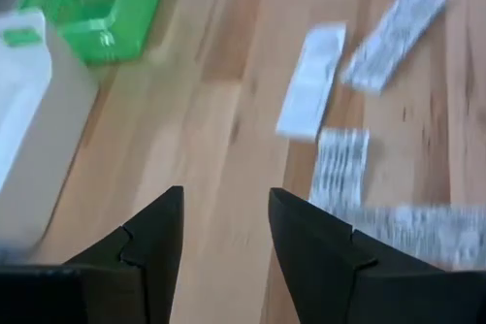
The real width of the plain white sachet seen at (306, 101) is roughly 0.028 meters.
